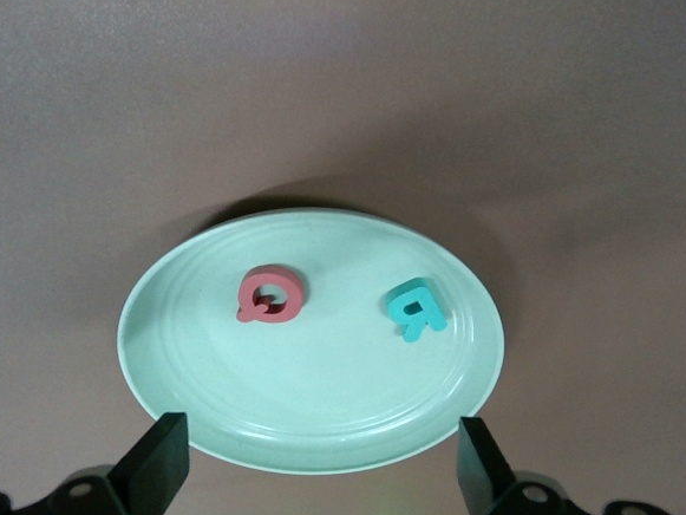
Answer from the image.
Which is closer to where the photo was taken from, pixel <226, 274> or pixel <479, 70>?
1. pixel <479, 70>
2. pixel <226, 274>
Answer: 1. pixel <479, 70>
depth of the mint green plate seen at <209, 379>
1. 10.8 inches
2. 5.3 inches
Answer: 1. 10.8 inches
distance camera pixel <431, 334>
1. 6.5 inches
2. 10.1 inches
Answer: 2. 10.1 inches
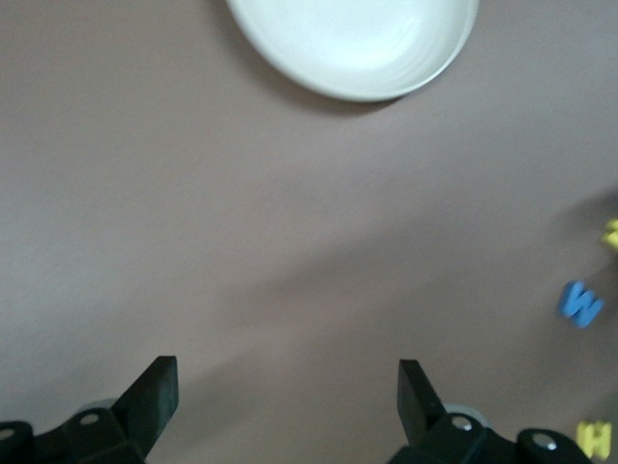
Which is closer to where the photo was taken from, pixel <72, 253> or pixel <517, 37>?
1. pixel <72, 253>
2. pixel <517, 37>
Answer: 1. pixel <72, 253>
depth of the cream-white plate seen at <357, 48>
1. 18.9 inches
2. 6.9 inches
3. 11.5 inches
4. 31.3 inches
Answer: 3. 11.5 inches
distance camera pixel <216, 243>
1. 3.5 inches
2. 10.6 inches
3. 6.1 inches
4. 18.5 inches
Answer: 2. 10.6 inches
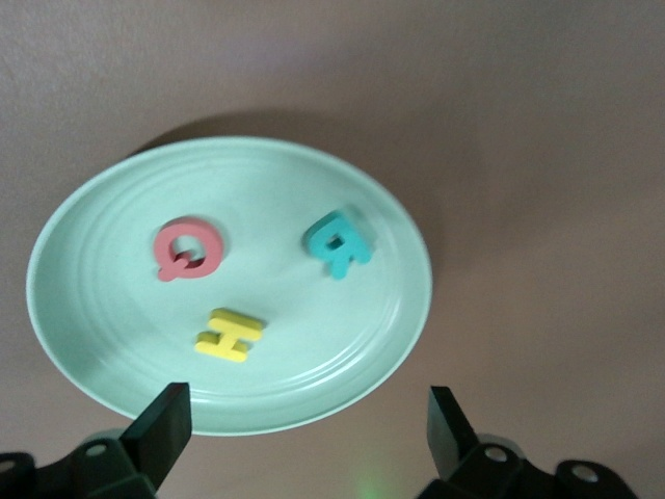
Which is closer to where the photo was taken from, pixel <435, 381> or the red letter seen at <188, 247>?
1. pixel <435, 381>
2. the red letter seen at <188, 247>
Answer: 2. the red letter seen at <188, 247>
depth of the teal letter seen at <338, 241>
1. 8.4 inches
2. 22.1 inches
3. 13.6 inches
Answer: 1. 8.4 inches
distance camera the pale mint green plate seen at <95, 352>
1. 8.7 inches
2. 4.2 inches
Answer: 1. 8.7 inches
